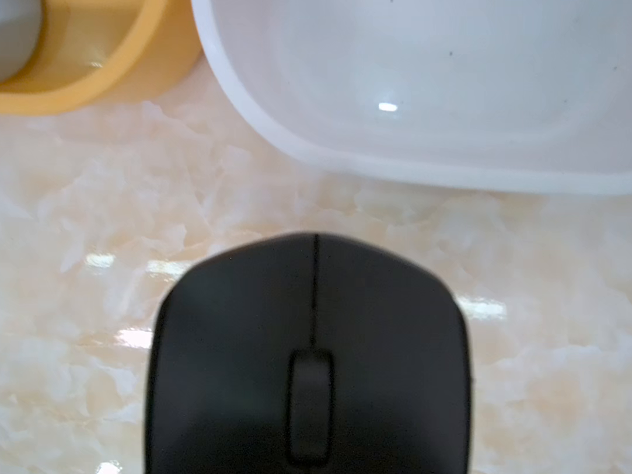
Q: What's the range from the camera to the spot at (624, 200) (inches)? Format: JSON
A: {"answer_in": 6.7}
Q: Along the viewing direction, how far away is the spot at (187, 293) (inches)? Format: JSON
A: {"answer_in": 2.5}
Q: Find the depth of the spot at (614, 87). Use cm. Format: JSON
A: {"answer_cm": 15.6}
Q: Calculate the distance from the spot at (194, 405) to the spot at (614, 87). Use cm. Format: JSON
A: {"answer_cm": 18.1}
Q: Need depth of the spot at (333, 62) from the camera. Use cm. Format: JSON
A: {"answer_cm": 16.7}
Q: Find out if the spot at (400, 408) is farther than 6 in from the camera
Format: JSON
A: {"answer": false}
